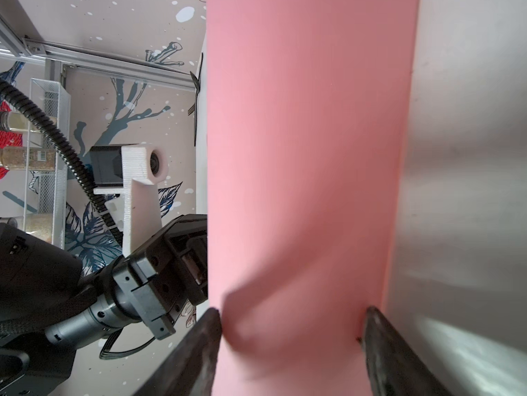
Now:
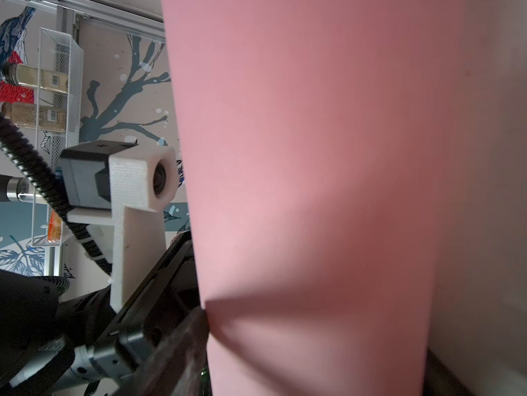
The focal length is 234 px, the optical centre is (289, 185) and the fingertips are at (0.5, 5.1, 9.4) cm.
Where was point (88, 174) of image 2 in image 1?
[108, 160]
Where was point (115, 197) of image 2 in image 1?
[125, 173]
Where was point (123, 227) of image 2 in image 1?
[131, 194]
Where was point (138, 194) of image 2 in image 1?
[140, 170]
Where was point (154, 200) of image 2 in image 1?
[152, 176]
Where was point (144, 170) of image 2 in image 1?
[144, 154]
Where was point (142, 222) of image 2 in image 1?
[144, 193]
